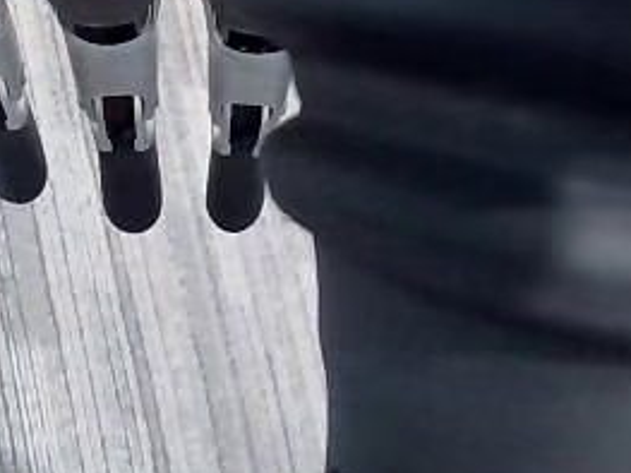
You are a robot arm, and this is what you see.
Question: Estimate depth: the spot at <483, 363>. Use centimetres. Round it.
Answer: 6 centimetres

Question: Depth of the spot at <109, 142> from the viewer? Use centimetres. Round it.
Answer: 16 centimetres

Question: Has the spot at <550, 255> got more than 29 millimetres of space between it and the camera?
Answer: yes

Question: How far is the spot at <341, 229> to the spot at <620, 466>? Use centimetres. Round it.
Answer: 3 centimetres

